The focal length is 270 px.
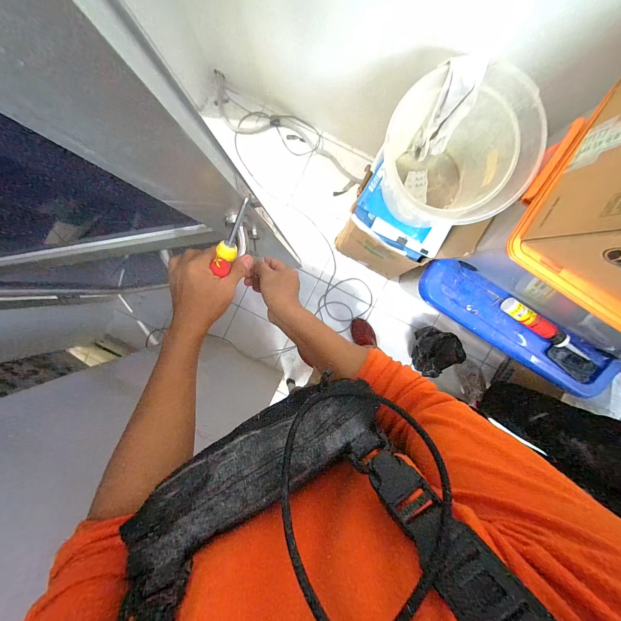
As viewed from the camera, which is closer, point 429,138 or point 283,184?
point 429,138

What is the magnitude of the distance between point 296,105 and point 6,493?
1547 millimetres

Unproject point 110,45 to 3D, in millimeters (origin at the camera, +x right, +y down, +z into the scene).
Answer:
(-88, -117, 120)

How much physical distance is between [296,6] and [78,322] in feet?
5.036

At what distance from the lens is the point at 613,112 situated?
1.497 ft

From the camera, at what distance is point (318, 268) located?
4.324 ft

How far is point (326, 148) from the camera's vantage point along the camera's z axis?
4.083ft

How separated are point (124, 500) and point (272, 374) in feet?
3.491

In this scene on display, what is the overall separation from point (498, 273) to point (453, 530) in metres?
0.857

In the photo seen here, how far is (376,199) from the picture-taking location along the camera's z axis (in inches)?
31.69

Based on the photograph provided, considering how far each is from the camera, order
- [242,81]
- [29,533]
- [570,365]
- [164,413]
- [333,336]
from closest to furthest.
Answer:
[164,413], [333,336], [29,533], [570,365], [242,81]

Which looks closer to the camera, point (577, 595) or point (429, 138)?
point (577, 595)

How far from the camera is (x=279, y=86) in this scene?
1173 millimetres

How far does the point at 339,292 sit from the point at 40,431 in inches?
42.95

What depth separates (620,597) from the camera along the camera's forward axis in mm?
127

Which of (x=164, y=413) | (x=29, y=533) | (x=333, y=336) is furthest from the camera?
(x=29, y=533)

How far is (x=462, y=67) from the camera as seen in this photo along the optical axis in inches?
20.06

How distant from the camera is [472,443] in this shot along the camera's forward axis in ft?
0.841

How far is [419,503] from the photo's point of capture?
17.8cm

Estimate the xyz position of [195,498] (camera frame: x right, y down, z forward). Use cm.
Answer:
(-9.1, 14.8, 21.5)

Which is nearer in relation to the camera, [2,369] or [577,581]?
[577,581]

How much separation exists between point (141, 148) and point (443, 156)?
809 millimetres

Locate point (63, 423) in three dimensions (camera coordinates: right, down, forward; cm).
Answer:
(-61.6, 28.2, 68.1)
